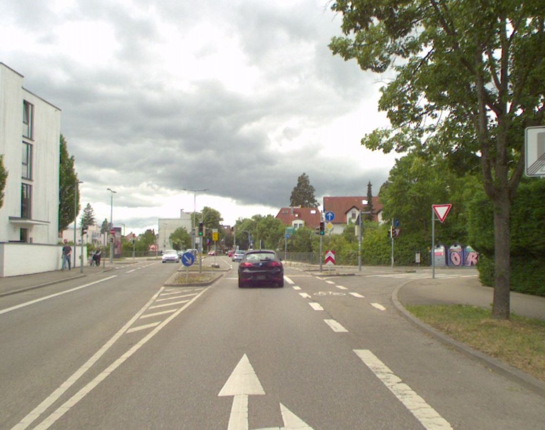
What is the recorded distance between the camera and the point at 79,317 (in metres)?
10.8

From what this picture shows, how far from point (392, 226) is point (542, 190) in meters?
26.2

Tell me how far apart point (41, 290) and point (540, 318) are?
16.6 meters

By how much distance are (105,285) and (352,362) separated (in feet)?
53.9

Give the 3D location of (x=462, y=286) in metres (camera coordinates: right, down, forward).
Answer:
(6.16, 2.35, 16.39)

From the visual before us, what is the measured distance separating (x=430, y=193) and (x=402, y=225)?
11.9 feet

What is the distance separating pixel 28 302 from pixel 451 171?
11922mm

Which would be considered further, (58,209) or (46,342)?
(58,209)

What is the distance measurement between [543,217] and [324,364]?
8.79 meters

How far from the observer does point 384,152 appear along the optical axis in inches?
440

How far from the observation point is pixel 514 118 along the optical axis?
7.98 m

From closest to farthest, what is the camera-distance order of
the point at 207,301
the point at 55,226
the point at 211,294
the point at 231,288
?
1. the point at 207,301
2. the point at 211,294
3. the point at 231,288
4. the point at 55,226

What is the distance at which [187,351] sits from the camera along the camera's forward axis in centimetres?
713

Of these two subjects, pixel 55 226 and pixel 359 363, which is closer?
pixel 359 363

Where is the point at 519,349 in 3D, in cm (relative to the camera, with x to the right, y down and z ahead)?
(320, 175, 656)

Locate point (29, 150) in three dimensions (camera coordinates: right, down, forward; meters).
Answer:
(-17.46, -4.50, 35.38)

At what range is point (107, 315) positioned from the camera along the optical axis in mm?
11190

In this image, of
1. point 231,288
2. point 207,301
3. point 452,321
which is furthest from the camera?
point 231,288

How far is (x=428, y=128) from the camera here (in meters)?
10.5

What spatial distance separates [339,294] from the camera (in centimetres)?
1559

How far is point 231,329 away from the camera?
9019 millimetres

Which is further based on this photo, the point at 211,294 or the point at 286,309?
the point at 211,294

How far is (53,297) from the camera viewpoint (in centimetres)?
1559
